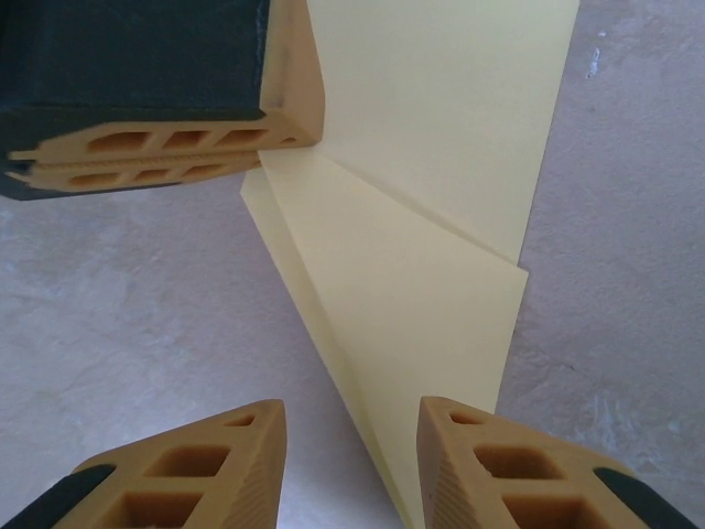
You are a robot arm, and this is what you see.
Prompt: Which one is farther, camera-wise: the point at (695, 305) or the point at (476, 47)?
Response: The point at (476, 47)

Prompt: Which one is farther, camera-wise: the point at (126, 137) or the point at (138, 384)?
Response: The point at (138, 384)

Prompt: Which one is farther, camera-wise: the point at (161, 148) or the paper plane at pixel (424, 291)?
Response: The paper plane at pixel (424, 291)

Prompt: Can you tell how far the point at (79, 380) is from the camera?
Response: 14.7 cm

